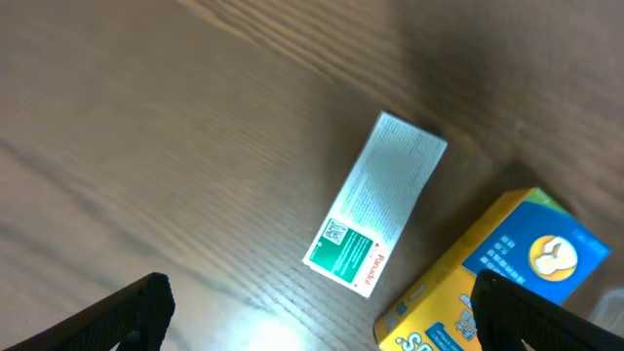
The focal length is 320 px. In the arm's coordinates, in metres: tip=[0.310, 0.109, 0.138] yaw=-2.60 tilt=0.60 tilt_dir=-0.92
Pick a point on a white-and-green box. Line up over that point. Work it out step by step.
White-and-green box: at (361, 230)
Going straight down, the gripper lands at: (327, 251)
Offset right in the image ≈ 0.023 m
Offset up in the image ≈ 0.015 m
Image right, in the arm's axes = (cos(yaw), sin(yaw)) = (cos(-2.60), sin(-2.60)) = (-0.857, -0.516)
Image up, in the arm's axes = (-sin(yaw), cos(yaw)) = (0.516, -0.857)
Move = offset right × image right + offset up × image up = 0.023 × (-0.857, -0.516) + 0.015 × (0.516, -0.857) = (-0.012, -0.025) m
Target = tip + move = (0.310, 0.109) + (-0.012, -0.025) = (0.298, 0.084) m
Length of the move = √((-0.012)² + (-0.025)²) = 0.028 m
Lined up before the move (within 0.02 m)? 0.028 ≥ 0.02, so no
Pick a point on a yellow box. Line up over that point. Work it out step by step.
Yellow box: at (525, 233)
Going straight down, the gripper lands at: (327, 251)
Offset right in the image ≈ 0.122 m
Offset up in the image ≈ 0.014 m
Image right, in the arm's axes = (cos(yaw), sin(yaw)) = (cos(-2.60), sin(-2.60)) = (-0.857, -0.516)
Image up, in the arm's axes = (-sin(yaw), cos(yaw)) = (0.516, -0.857)
Move = offset right × image right + offset up × image up = 0.122 × (-0.857, -0.516) + 0.014 × (0.516, -0.857) = (-0.097, -0.075) m
Target = tip + move = (0.310, 0.109) + (-0.097, -0.075) = (0.213, 0.034) m
Length of the move = √((-0.097)² + (-0.075)²) = 0.123 m
Lined up before the move (within 0.02 m)? 0.123 ≥ 0.02, so no
